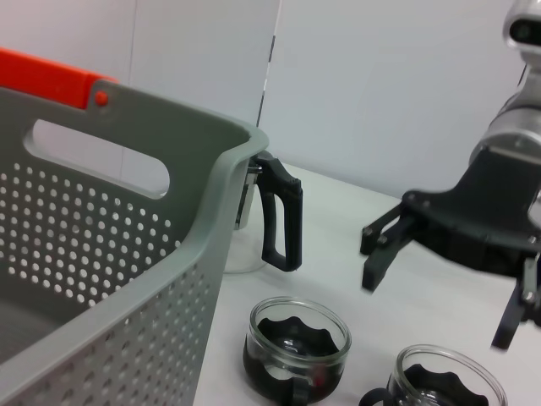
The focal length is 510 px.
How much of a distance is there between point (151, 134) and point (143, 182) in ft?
1.077

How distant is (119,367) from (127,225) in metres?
0.155

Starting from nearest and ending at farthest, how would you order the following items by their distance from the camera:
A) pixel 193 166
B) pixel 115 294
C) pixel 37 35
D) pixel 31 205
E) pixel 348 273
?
pixel 115 294
pixel 193 166
pixel 31 205
pixel 37 35
pixel 348 273

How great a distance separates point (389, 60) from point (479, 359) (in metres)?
0.490

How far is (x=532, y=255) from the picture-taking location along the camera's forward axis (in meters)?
0.293

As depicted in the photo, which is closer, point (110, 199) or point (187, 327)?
point (187, 327)

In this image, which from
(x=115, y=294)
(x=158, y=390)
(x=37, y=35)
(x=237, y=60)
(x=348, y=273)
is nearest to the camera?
(x=115, y=294)

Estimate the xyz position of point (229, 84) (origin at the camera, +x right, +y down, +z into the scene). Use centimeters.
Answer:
(-5.2, -17.8, 75.0)

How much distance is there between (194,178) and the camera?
0.300 meters

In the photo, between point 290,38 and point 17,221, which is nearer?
point 17,221

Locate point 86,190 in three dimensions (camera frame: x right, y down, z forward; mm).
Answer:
(-117, -10, 339)

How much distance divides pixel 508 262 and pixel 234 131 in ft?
0.573

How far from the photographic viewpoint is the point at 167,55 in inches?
23.22

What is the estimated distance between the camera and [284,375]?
1.126 feet

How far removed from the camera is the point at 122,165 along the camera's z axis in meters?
0.576

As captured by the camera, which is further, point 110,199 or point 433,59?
point 433,59

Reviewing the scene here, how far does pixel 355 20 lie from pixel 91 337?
0.743 meters

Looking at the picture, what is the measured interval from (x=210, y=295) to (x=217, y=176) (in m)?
0.080

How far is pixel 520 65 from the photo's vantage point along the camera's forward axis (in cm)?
74.0

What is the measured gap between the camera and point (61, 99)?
32.9 cm

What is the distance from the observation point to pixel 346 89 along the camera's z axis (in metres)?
0.831

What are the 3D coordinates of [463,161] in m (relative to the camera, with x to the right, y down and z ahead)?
(0.309, -0.069, 0.808)

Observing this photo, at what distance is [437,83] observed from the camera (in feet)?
2.570
